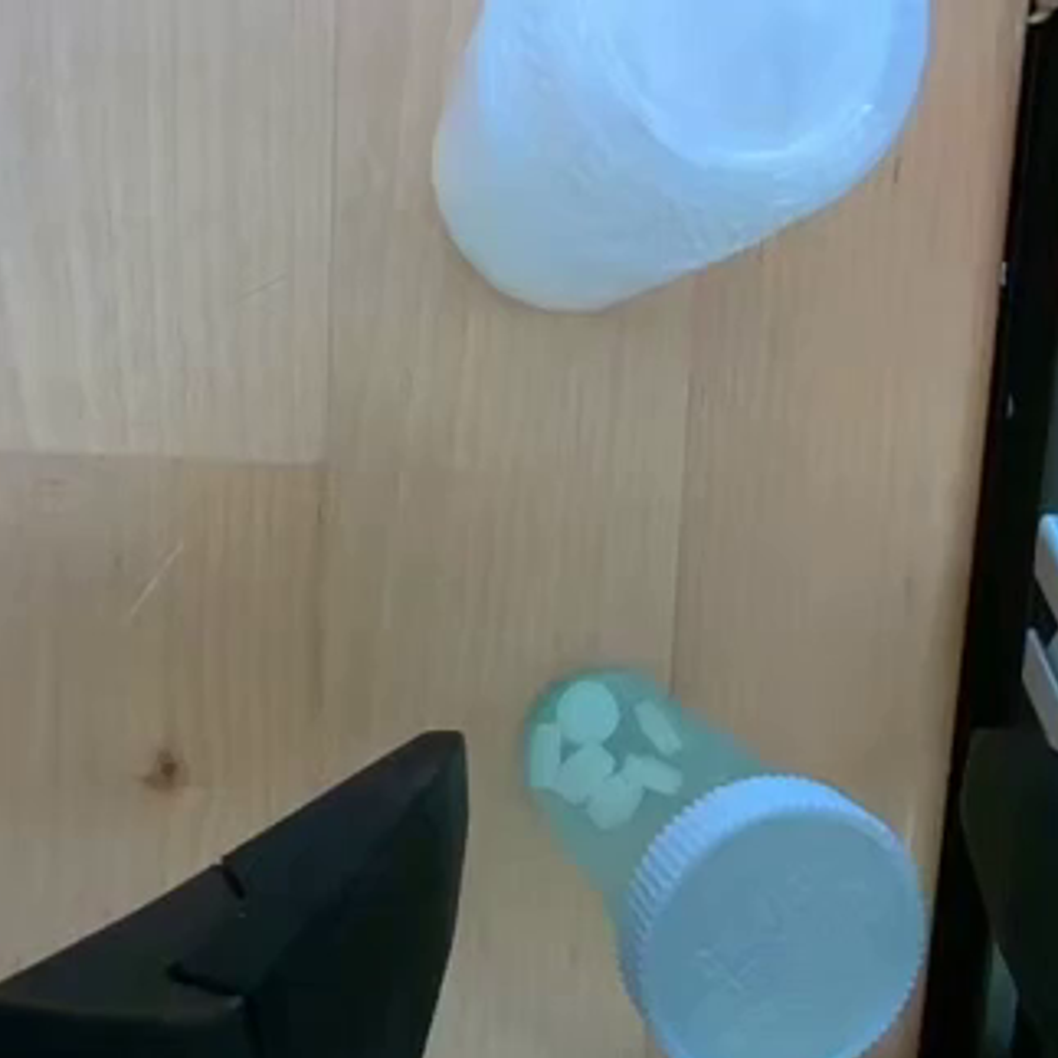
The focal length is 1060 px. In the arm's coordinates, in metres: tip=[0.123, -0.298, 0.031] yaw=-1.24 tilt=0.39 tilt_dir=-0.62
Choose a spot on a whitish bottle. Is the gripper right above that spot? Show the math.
Whitish bottle: at (669, 132)
Going straight down, the gripper lands at: (710, 783)
Offset right in the image ≈ -0.013 m
Offset up in the image ≈ 0.056 m
Image right, in the arm's axes = (cos(yaw), sin(yaw)) = (cos(-1.24), sin(-1.24)) = (0.325, -0.946)
Image up, in the arm's axes = (-sin(yaw), cos(yaw)) = (0.946, 0.325)
Move = offset right * image right + offset up * image up = -0.013 * (0.325, -0.946) + 0.056 * (0.946, 0.325) = (0.049, 0.030) m
New position = tip + move = (0.123, -0.298) + (0.049, 0.030) = (0.172, -0.268) m
Distance to move = sqrt(0.049^2 + 0.030^2) = 0.057 m
Lined up (within 0.02 m)? 0.057 >= 0.02, so no
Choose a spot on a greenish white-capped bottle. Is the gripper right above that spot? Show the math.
Greenish white-capped bottle: at (699, 869)
Going straight down, the gripper lands at: (710, 783)
Offset right in the image ≈ -0.010 m
Offset up in the image ≈ -0.001 m
Image right, in the arm's axes = (cos(yaw), sin(yaw)) = (cos(-1.24), sin(-1.24)) = (0.325, -0.946)
Image up, in the arm's axes = (-sin(yaw), cos(yaw)) = (0.946, 0.325)
Move = offset right * image right + offset up * image up = -0.010 * (0.325, -0.946) + (-0.001) * (0.946, 0.325) = (-0.004, 0.009) m
New position = tip + move = (0.123, -0.298) + (-0.004, 0.009) = (0.119, -0.289) m
Distance to move = sqrt((-0.004)^2 + 0.009^2) = 0.010 m
Lined up (within 0.02 m)? 0.010 < 0.02, so yes
